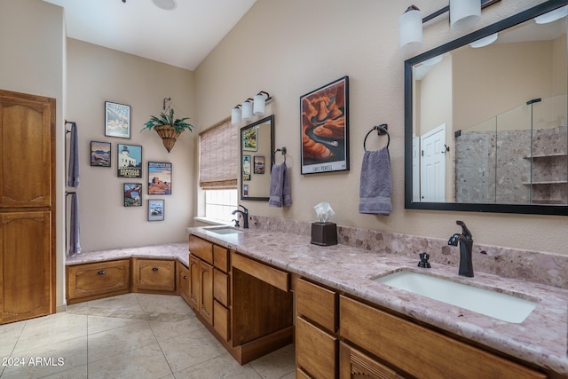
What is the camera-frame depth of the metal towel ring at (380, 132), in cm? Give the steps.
Edge pixels: (386, 123), (386, 148)
Actual span parallel to the image plane ≈ 14.9 cm
Span in the image = 148 - 123 = 25 px
Focal length ≈ 270 px
Depth = focal length · actual span / span in the image = 270 · 14.9 / 25 = 160.9 cm
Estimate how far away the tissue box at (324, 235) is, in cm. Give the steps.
Edge pixels: (310, 234), (337, 234)
Actual span parallel to the image plane ≈ 18.3 cm
Span in the image = 337 - 310 = 27 px
Depth = focal length · actual span / span in the image = 270 · 18.3 / 27 = 183.0 cm
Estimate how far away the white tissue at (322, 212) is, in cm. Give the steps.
Edge pixels: (314, 211), (334, 211)
Actual span parallel to the image plane ≈ 13.5 cm
Span in the image = 334 - 314 = 20 px
Depth = focal length · actual span / span in the image = 270 · 13.5 / 20 = 182.2 cm
